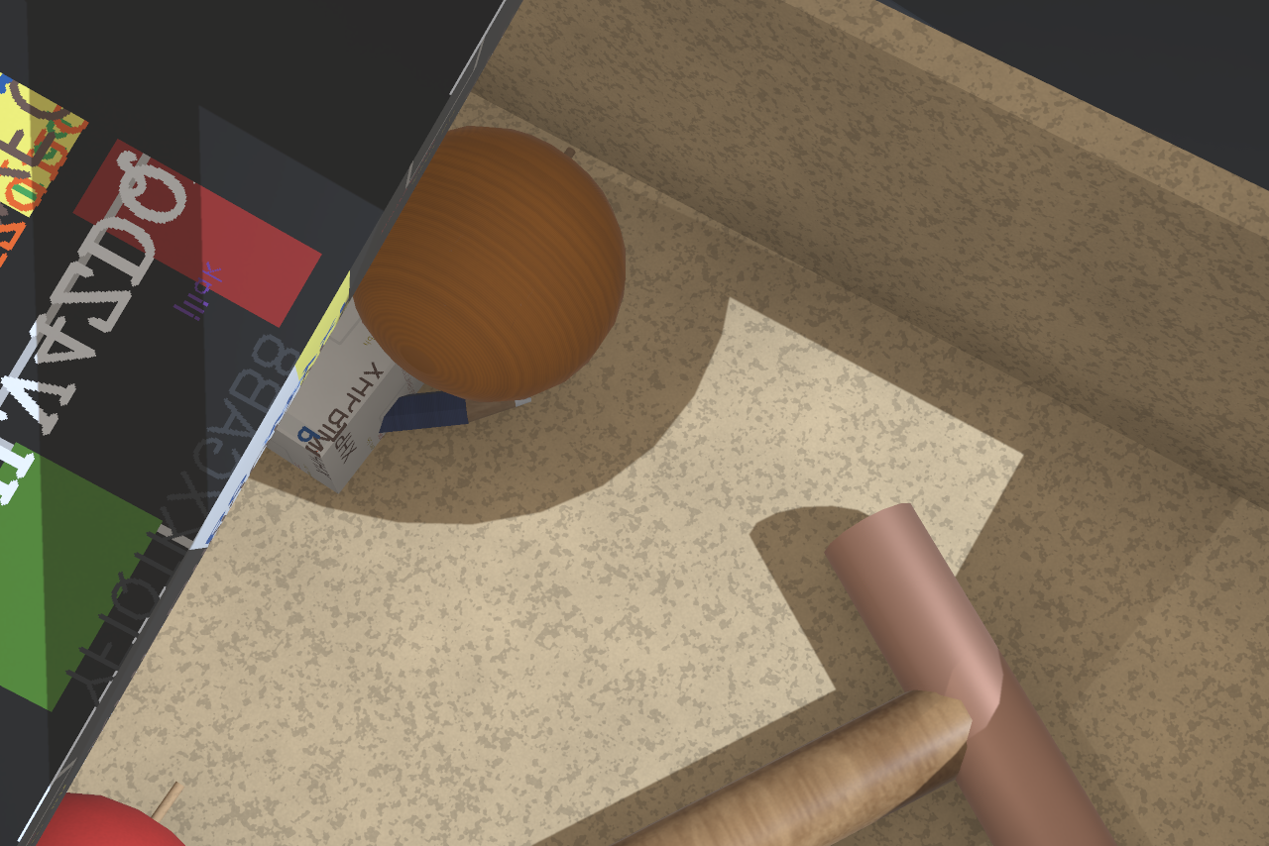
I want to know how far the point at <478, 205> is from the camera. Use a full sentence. The point at <478, 205> appears at a camera distance of 16.1 in.
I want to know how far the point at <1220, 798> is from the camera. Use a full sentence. The point at <1220, 798> appears at a camera distance of 17.5 in.
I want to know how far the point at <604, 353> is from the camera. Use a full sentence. The point at <604, 353> appears at a camera distance of 19.5 in.
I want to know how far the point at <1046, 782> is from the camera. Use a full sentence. The point at <1046, 782> appears at a camera distance of 16.6 in.
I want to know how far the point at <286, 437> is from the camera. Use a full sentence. The point at <286, 437> appears at a camera distance of 18.0 in.
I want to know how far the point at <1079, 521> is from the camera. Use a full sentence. The point at <1079, 521> appears at a camera distance of 18.7 in.
